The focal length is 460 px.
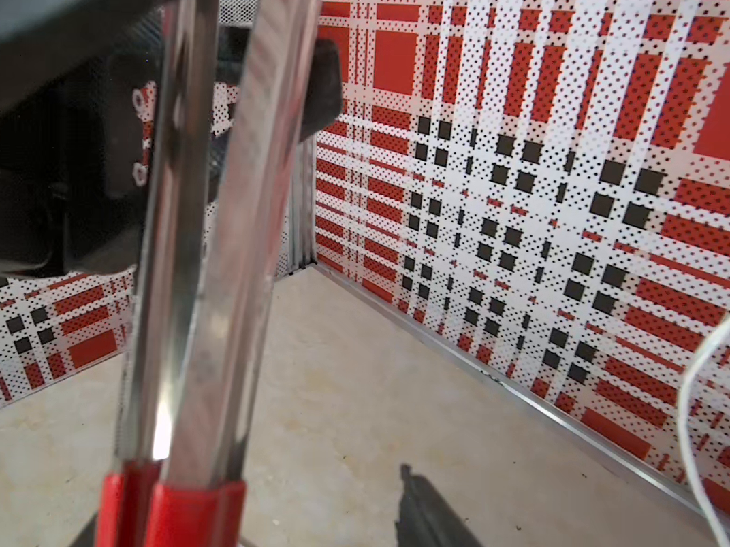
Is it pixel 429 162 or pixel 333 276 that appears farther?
pixel 333 276

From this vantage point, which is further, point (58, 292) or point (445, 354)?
point (445, 354)

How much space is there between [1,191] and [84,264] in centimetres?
2.5

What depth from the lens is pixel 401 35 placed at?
0.592 meters

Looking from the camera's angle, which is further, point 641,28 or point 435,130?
point 435,130

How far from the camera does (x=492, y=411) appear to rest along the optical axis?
1.963ft

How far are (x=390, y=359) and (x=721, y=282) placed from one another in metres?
0.343

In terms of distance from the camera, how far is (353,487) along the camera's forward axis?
0.489 metres

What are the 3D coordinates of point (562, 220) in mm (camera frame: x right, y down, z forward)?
(208, -57, 558)

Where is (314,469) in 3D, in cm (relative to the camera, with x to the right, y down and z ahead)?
(-5.9, 19.8, 50.0)

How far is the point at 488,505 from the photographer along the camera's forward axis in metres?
0.498

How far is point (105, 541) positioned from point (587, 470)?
1.885ft

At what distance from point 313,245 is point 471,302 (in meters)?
0.314

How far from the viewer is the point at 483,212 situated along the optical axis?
61.8cm

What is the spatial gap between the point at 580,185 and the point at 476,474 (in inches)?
11.94

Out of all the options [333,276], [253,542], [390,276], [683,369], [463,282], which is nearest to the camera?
[253,542]

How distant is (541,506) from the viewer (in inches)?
19.87

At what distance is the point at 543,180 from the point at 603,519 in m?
0.323

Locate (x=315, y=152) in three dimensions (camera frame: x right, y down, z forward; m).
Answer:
(-0.089, -0.195, 0.775)

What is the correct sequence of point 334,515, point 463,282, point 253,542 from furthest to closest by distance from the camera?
point 463,282
point 334,515
point 253,542

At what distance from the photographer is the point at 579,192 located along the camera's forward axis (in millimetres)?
534

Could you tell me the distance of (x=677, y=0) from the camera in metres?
0.421

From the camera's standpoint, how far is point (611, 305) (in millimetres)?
560
